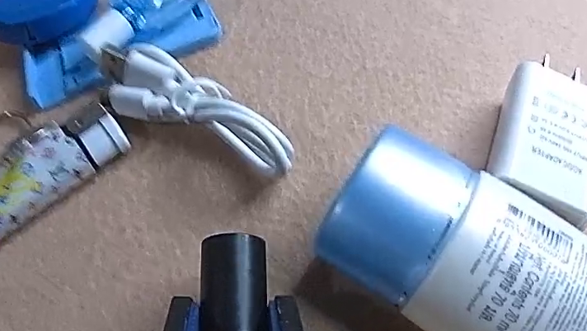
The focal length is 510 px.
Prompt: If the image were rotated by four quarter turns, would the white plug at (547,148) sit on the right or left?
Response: right

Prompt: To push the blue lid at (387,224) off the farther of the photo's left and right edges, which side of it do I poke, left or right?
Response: right

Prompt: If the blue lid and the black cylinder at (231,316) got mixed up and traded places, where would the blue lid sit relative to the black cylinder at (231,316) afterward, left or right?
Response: left

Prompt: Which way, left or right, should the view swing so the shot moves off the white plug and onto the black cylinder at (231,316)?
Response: left

